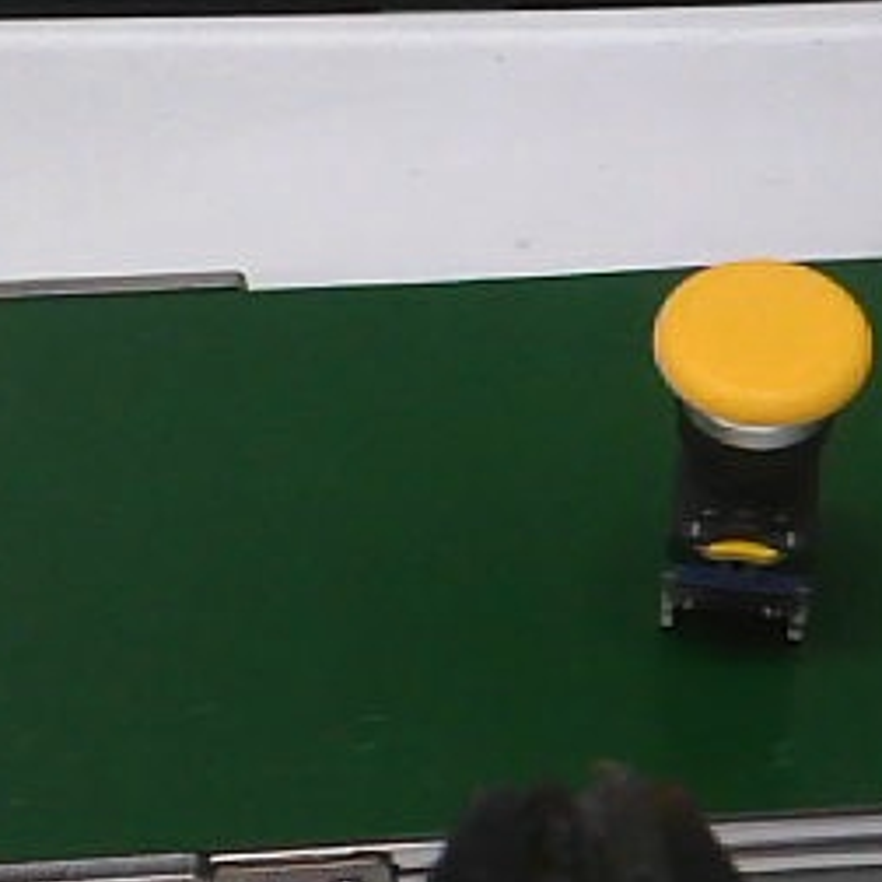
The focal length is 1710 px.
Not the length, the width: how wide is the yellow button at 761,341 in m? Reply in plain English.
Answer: It measures about 0.036 m.
